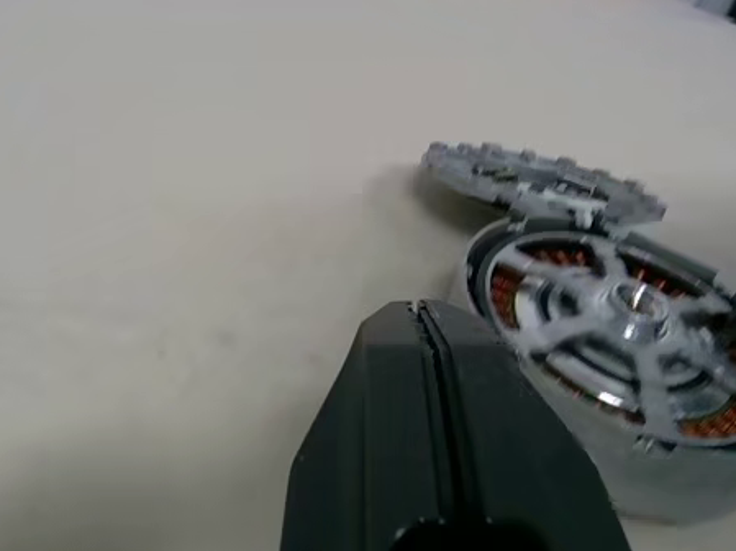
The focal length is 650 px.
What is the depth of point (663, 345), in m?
0.169
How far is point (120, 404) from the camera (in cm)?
15.1
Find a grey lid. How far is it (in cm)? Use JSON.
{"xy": [531, 184], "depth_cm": 22.4}
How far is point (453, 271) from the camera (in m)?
0.220
